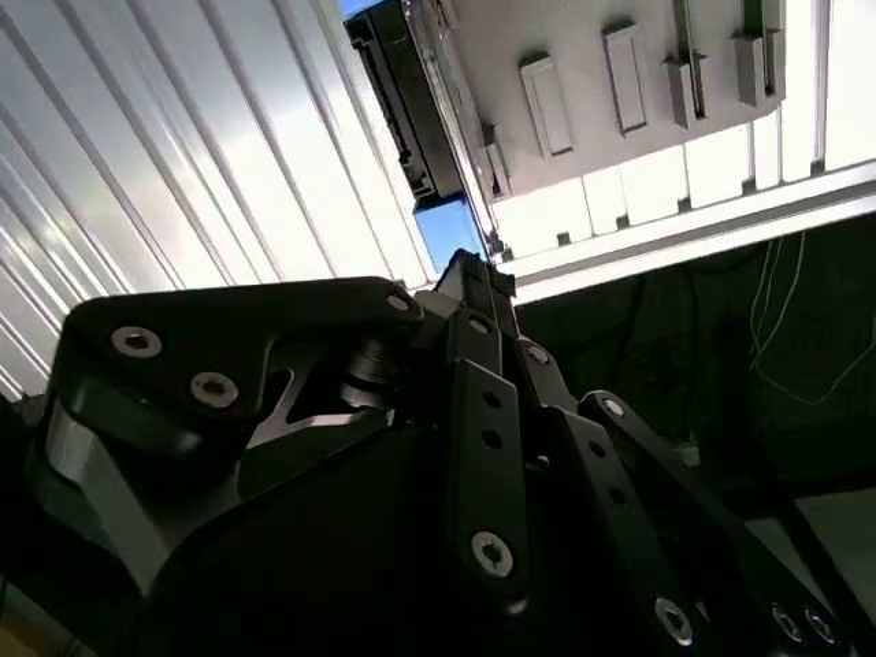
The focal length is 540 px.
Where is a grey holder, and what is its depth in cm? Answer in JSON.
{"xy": [616, 82], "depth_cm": 30.0}
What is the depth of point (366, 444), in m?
0.083
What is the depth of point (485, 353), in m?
0.113
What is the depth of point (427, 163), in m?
0.192
